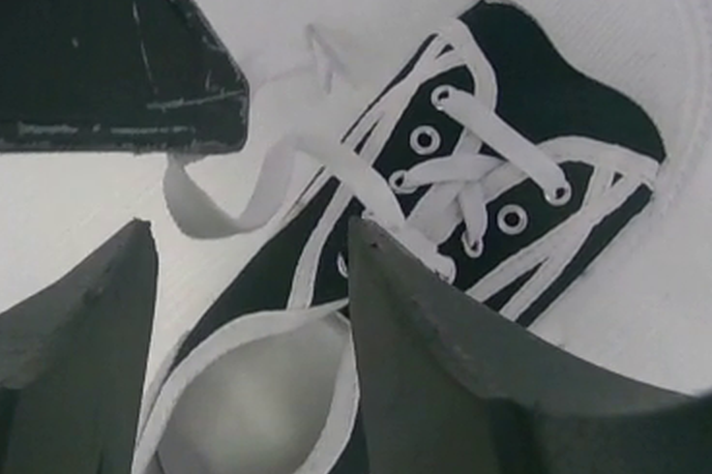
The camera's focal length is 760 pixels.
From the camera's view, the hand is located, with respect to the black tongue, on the left.
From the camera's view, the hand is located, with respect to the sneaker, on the left.
